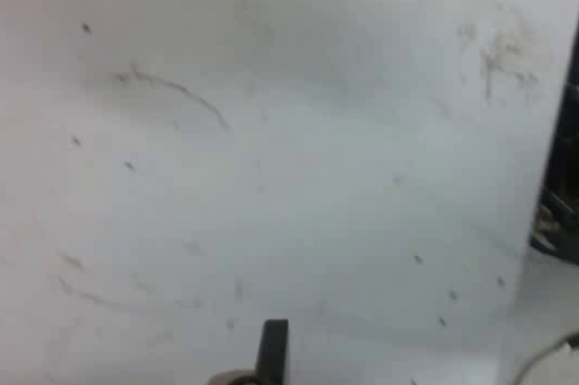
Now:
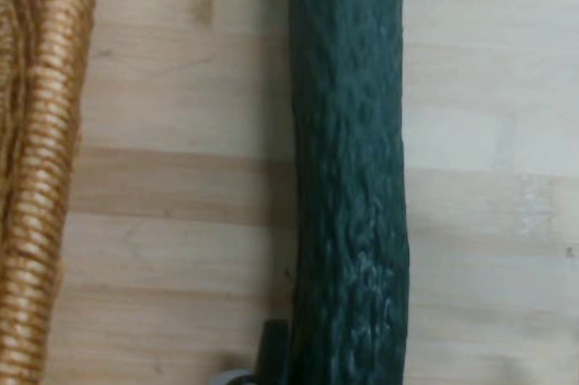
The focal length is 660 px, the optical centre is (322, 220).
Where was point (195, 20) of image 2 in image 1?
out of view
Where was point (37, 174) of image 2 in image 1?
out of view
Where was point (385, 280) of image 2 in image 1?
out of view
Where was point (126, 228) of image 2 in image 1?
out of view
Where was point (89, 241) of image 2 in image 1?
out of view
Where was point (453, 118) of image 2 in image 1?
out of view
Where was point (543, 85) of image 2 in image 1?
out of view
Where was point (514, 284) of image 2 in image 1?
out of view
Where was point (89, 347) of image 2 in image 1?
out of view
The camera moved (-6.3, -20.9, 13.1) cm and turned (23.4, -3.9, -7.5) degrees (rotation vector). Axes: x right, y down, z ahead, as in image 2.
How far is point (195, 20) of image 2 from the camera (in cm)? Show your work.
Match in image 1: out of view, so can't triangulate
Estimated depth ≈ 24.4 cm
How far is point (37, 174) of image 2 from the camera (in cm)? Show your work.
Match in image 1: out of view, so can't triangulate
Estimated depth ≈ 14.8 cm
